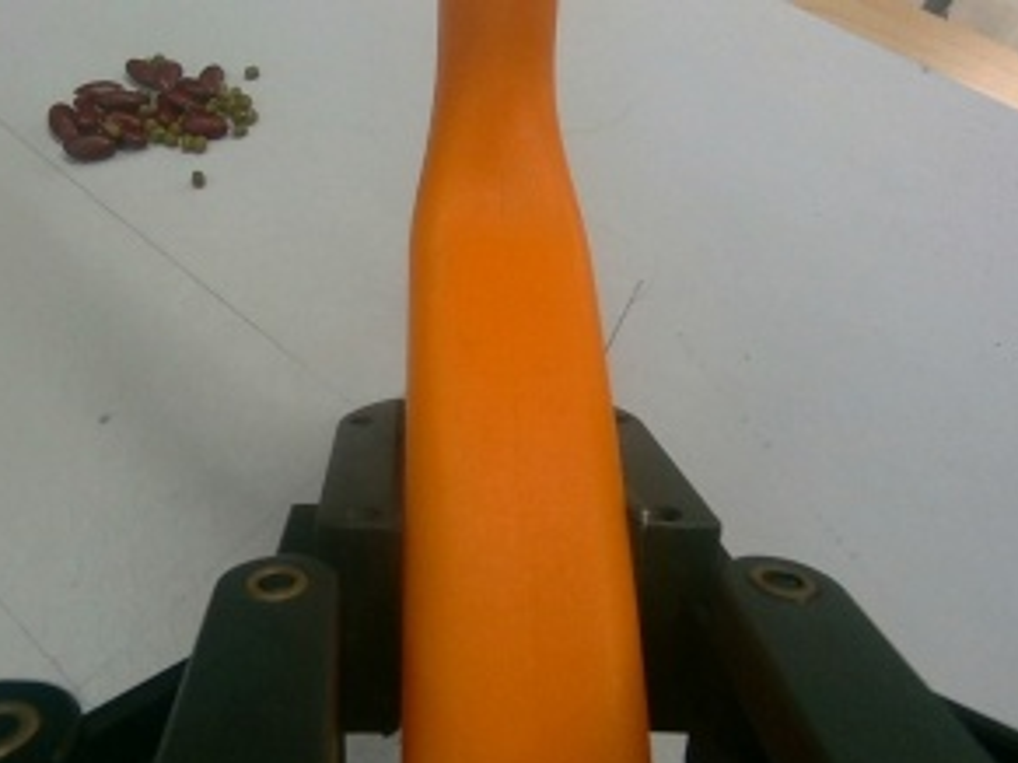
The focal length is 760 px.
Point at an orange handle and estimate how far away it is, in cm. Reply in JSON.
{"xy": [522, 705], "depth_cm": 6.9}
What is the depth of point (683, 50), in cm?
31.0
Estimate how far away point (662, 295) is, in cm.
23.4
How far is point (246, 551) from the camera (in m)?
0.18
